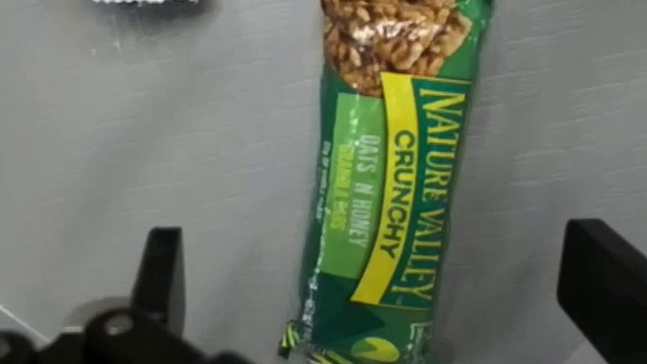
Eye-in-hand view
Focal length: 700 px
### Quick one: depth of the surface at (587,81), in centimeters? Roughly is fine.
21cm

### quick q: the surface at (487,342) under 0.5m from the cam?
yes

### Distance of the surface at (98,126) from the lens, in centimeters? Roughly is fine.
22cm

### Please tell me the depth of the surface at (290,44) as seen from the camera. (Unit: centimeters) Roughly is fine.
21cm

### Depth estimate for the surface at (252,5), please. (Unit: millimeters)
211mm

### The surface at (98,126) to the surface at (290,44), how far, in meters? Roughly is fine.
0.07m

